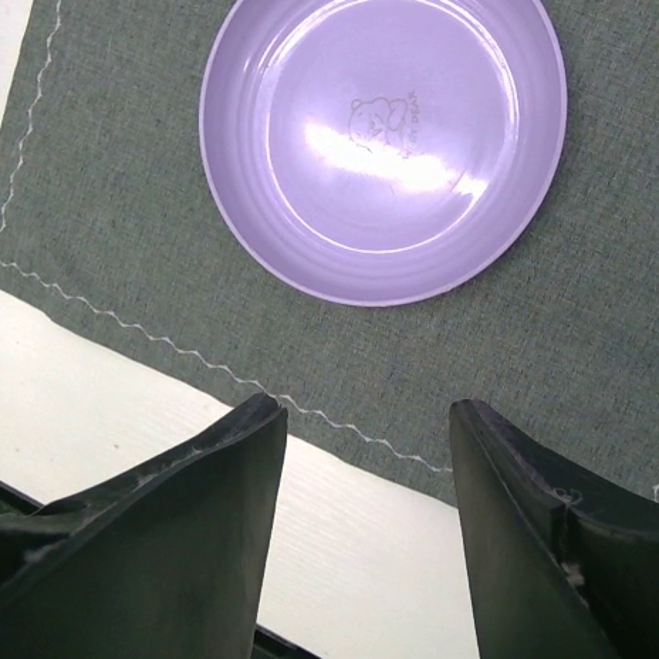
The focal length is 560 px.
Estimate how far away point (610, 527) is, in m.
0.061
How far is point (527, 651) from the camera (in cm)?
7.9
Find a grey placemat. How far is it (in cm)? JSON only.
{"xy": [635, 330], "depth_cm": 30.4}
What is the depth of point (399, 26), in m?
0.308
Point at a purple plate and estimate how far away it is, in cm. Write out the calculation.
Location: (382, 135)
Endpoints: (202, 152), (560, 152)
Apparent size = 560 - 202 = 358 px
Actual size ≈ 19.5 cm
Distance from the camera = focal length * actual size / apparent size = 560 * 19.5 / 358 = 30.5 cm
